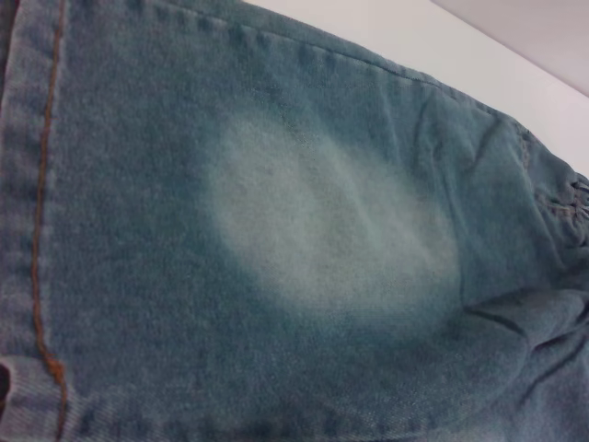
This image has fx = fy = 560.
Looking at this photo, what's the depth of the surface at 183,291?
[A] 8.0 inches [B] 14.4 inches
A
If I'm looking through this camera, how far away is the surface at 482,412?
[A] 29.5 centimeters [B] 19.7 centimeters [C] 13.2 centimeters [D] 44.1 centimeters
A
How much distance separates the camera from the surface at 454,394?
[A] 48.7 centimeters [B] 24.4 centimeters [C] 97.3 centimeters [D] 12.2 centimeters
B
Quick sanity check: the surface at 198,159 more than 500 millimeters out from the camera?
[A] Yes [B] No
B
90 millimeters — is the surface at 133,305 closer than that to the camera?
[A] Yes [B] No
B
